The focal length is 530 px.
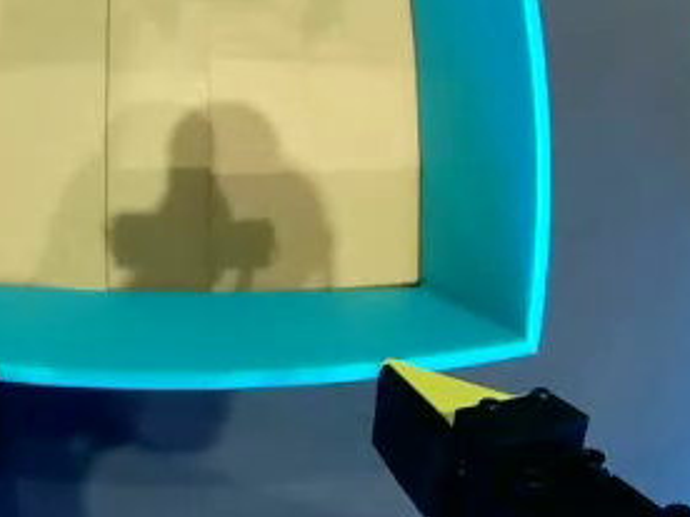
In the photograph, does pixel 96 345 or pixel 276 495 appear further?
pixel 276 495

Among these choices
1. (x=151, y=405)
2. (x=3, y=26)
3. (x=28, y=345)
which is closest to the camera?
(x=28, y=345)

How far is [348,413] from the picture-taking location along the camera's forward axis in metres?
0.386

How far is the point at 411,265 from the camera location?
14.64 inches

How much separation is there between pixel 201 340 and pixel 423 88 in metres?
0.222

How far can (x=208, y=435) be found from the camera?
0.359 meters

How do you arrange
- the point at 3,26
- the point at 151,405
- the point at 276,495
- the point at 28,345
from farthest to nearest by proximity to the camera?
the point at 276,495 > the point at 151,405 > the point at 3,26 > the point at 28,345

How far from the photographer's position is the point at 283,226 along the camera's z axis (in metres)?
0.342

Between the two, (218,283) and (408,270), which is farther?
(408,270)

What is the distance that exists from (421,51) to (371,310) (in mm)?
177

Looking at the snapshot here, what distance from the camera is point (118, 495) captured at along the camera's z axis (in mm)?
348

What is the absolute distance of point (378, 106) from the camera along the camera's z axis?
34.9 centimetres

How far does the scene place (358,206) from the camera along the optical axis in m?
0.354

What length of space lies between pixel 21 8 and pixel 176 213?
175mm

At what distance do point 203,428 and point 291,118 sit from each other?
8.80 inches

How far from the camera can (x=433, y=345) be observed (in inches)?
9.79

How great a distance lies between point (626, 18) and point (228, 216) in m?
0.406

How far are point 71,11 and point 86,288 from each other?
0.607 feet

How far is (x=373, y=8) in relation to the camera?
1.107 feet

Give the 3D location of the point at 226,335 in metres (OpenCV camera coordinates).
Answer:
(-0.057, 0.039, 0.255)

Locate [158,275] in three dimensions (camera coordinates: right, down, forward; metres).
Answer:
(-0.118, 0.013, 0.324)

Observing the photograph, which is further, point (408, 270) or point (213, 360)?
point (408, 270)

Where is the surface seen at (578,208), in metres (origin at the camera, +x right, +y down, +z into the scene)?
(0.202, -0.033, 0.420)
